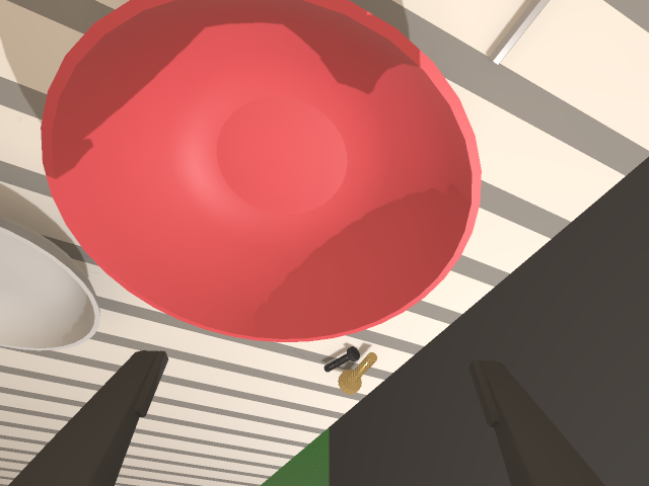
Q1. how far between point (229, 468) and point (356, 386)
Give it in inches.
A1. Around 12.1 in.

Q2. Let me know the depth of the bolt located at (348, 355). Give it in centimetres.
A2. Depth: 27.6 cm.

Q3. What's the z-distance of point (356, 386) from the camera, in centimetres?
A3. About 29.7 cm.

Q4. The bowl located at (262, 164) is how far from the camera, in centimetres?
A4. That's 17.2 cm.

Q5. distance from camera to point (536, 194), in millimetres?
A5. 186 mm or so.

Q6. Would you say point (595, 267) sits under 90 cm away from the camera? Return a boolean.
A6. True

